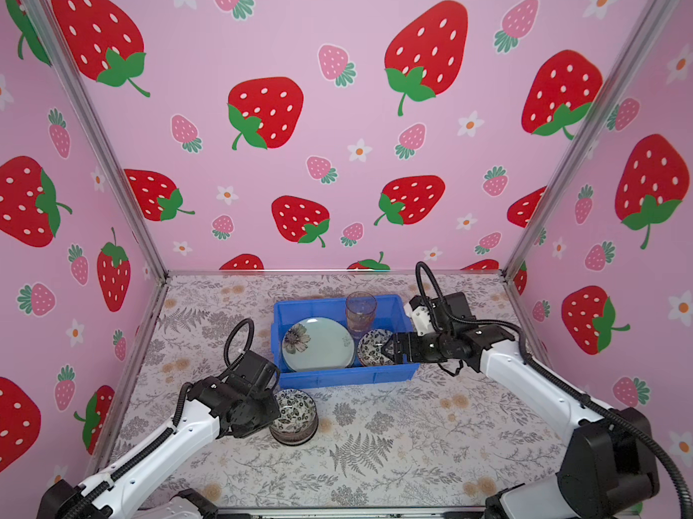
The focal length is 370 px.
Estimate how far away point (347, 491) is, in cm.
81.3
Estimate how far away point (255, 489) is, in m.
0.817
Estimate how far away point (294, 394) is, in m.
0.874
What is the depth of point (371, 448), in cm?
87.4
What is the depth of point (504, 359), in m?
0.567
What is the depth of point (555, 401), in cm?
48.9
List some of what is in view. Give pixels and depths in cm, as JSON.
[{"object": "green flower plate", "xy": [314, 344], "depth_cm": 102.4}, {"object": "pink transparent cup", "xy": [360, 306], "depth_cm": 102.8}]
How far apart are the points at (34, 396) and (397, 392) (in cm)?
80.3
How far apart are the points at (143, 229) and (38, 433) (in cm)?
62.5
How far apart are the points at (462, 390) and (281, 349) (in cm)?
49.3
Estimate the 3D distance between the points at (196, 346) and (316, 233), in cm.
50.2
